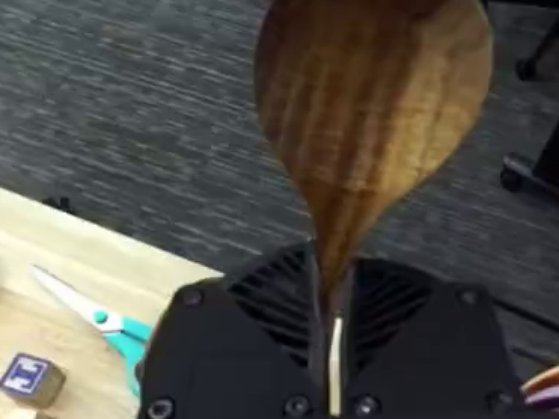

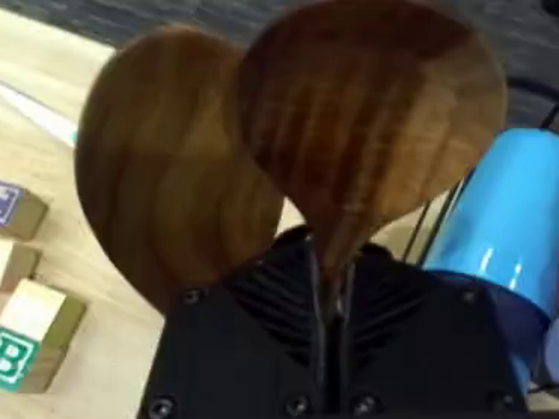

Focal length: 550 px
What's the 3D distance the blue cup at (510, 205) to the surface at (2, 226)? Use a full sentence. The surface at (2, 226) lies at a distance from the blue cup at (510, 205) of about 0.31 m.
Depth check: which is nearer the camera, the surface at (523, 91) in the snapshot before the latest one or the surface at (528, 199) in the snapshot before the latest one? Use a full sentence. Between the surface at (523, 91) in the snapshot before the latest one and the surface at (528, 199) in the snapshot before the latest one, the lens is nearest to the surface at (528, 199) in the snapshot before the latest one.
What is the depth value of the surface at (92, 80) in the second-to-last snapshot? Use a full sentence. The camera sees the surface at (92, 80) in the second-to-last snapshot at a depth of 2.01 m.
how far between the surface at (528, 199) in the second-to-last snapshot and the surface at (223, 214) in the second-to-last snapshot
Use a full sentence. The surface at (223, 214) in the second-to-last snapshot lies at a distance from the surface at (528, 199) in the second-to-last snapshot of about 0.94 m.
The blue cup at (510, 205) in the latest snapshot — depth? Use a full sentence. The blue cup at (510, 205) in the latest snapshot lies at roughly 0.29 m from the camera.
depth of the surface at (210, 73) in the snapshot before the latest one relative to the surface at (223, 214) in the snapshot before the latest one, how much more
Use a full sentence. How much farther the surface at (210, 73) in the snapshot before the latest one is than the surface at (223, 214) in the snapshot before the latest one from the camera: 0.37 m.
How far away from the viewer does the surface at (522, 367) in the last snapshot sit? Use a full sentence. Relative to the camera, the surface at (522, 367) in the last snapshot sits at a depth of 0.26 m.
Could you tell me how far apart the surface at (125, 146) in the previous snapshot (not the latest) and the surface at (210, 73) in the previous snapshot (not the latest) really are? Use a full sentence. Going straight from the surface at (125, 146) in the previous snapshot (not the latest) to the surface at (210, 73) in the previous snapshot (not the latest) covers 0.44 m.
